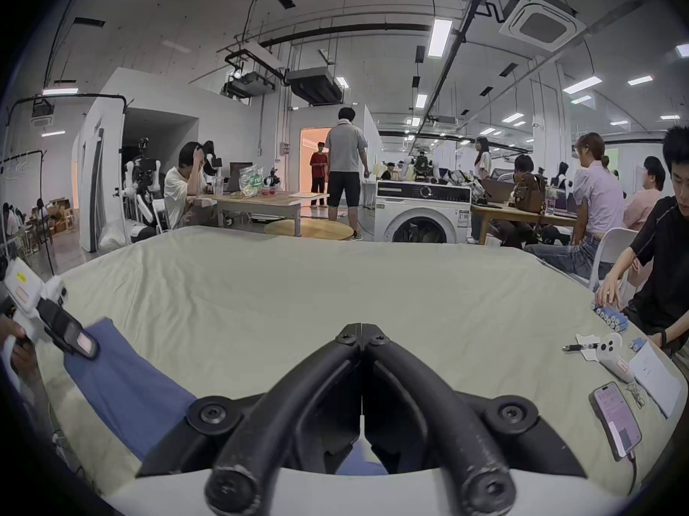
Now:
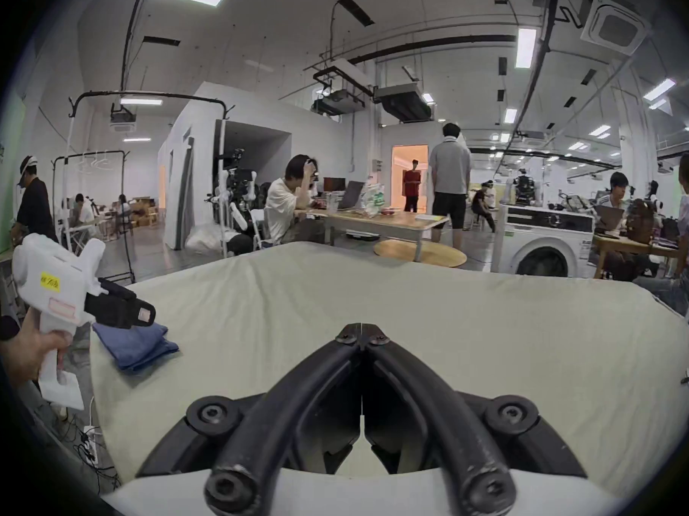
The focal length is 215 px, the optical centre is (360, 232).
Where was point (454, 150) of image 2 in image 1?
[345, 132]
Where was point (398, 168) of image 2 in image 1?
[307, 150]
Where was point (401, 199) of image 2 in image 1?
[308, 181]
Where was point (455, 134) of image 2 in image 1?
[349, 117]
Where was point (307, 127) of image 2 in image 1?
[216, 111]
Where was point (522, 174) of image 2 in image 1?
[421, 154]
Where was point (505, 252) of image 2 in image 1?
[378, 223]
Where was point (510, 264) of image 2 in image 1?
[385, 234]
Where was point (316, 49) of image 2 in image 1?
[233, 30]
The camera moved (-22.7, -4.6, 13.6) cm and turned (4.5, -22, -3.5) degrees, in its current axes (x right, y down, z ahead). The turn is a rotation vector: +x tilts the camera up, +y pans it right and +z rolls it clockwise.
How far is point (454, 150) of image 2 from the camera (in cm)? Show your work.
Same point in image 1: (345, 132)
Lens distortion: too large to triangulate
Depth by eye: about 224.5 cm
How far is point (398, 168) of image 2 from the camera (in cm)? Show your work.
Same point in image 1: (307, 150)
Lens distortion: small
With the camera's turn undone = (307, 150) rotated by (-4.5, 22, 3.5) degrees = (395, 170)
Shift in x = 395 - 398 = -3 px, too small to triangulate
Depth by eye: about 638.3 cm
